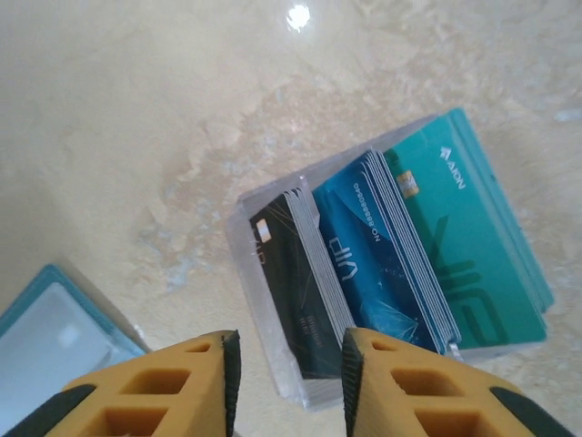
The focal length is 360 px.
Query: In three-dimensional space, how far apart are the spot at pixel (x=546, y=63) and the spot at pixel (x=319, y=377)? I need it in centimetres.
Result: Approx. 23.7 centimetres
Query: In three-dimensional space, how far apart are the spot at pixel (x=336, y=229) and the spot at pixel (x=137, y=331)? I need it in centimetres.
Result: Approx. 13.3 centimetres
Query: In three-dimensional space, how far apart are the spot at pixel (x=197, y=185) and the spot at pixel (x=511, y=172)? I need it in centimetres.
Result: Approx. 19.2 centimetres
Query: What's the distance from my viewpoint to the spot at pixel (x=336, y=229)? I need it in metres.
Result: Approx. 0.171 metres
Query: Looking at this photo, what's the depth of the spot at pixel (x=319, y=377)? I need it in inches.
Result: Approx. 6.2 inches
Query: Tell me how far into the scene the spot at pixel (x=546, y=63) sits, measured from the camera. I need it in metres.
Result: Approx. 0.227 metres
